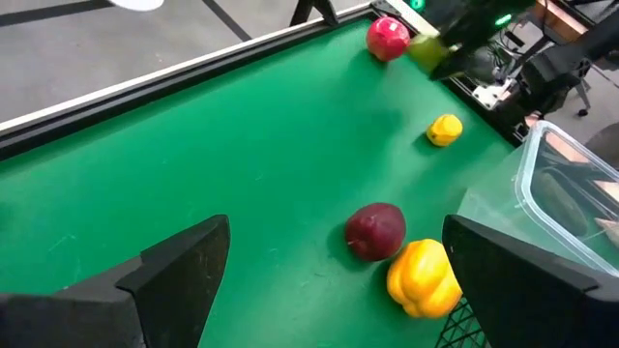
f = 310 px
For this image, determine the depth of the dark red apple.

346 millimeters.

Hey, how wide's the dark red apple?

69 millimeters.

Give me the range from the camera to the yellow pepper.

327 millimeters.

